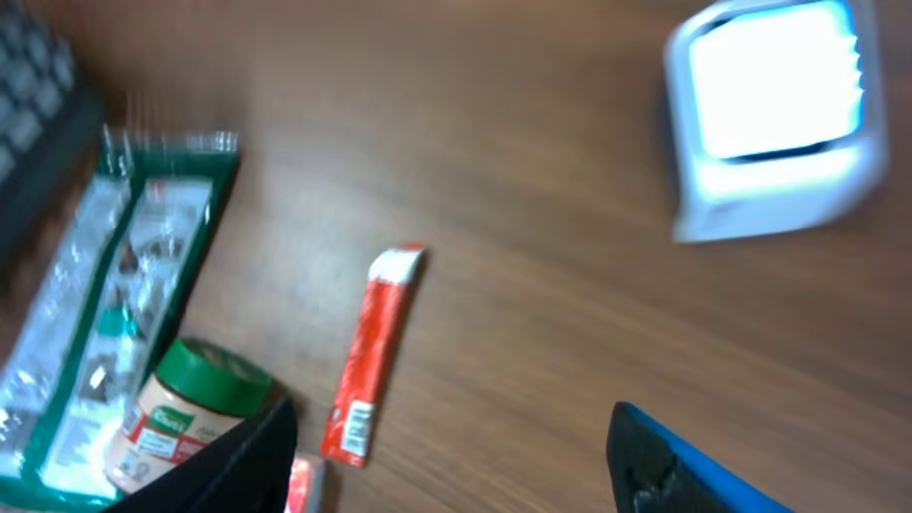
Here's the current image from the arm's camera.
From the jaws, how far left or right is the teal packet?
Left by 26.5 centimeters
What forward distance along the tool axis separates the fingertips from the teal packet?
23.1 centimeters
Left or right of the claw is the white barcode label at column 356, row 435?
Left
